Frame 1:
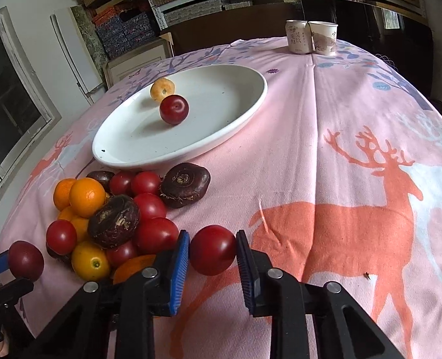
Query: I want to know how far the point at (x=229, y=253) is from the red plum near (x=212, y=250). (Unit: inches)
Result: 0.4 inches.
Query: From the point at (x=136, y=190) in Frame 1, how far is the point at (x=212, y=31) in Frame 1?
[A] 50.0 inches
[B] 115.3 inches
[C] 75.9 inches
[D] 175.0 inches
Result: A
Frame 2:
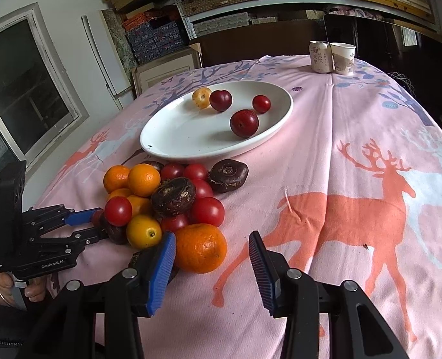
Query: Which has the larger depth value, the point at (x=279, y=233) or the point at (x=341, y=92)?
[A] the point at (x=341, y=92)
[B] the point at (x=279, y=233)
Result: A
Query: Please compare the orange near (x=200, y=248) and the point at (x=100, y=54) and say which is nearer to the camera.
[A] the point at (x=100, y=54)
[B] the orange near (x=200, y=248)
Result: B
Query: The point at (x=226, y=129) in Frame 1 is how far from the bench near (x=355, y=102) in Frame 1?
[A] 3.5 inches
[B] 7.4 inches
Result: B
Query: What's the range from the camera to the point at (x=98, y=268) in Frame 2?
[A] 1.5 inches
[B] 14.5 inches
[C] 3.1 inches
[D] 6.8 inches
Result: D
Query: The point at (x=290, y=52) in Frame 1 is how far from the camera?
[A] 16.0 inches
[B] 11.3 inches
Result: A
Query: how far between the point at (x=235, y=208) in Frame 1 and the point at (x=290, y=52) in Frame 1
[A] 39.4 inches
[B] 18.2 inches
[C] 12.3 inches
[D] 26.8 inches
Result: B
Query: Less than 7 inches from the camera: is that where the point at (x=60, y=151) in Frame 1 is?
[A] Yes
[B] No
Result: B
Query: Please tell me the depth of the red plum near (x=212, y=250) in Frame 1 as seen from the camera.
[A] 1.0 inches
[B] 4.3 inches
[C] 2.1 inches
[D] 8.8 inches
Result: B
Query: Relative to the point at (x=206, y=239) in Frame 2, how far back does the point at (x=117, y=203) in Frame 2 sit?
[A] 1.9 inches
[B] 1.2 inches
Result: B
